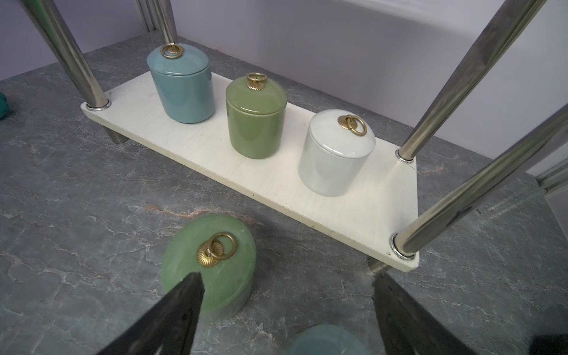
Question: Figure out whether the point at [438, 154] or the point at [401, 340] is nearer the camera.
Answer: The closer one is the point at [401, 340].

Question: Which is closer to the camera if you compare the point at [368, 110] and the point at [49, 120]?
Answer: The point at [49, 120] is nearer the lens.

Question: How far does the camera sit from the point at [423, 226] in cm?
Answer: Approximately 19.4 centimetres.

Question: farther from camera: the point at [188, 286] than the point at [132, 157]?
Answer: No

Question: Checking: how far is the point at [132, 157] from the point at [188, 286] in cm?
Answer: roughly 33.6 centimetres

